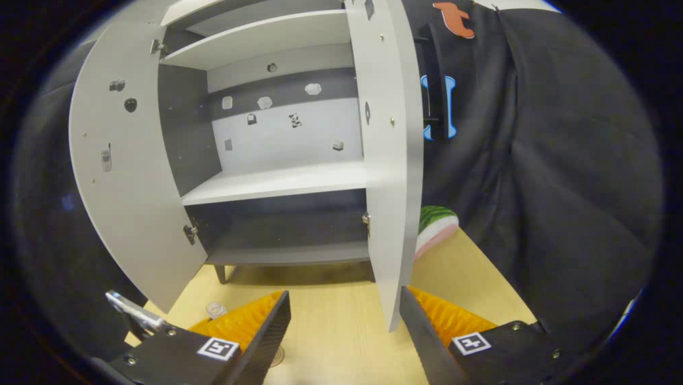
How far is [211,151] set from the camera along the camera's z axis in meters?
0.627

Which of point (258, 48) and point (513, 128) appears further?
point (513, 128)

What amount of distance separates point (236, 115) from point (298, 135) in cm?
22.9

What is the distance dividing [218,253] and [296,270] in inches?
10.35

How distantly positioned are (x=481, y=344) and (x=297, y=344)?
0.506 meters

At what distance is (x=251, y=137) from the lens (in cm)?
65.3

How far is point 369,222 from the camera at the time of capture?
0.448 m

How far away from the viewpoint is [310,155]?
2.266 feet

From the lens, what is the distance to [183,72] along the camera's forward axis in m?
0.409

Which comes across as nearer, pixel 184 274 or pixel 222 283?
pixel 184 274

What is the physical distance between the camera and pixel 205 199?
442 mm

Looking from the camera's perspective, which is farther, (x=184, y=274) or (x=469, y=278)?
(x=469, y=278)

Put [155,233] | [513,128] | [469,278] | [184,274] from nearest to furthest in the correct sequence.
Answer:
[155,233], [184,274], [469,278], [513,128]

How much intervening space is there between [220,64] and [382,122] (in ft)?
2.167

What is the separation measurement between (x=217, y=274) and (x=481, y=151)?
3.690 feet

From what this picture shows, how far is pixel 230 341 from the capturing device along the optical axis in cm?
6.4

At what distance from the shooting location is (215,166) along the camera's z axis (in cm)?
64.7

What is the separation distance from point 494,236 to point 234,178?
1193 mm

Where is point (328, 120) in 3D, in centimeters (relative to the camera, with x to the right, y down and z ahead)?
(-4.0, -25.6, 64.6)

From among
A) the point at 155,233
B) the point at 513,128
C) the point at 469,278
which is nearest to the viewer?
the point at 155,233

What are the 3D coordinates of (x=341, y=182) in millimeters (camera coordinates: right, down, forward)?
(0, -23, 435)

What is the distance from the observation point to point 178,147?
0.445m

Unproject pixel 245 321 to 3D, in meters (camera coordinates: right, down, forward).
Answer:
(-0.052, 0.078, 0.089)
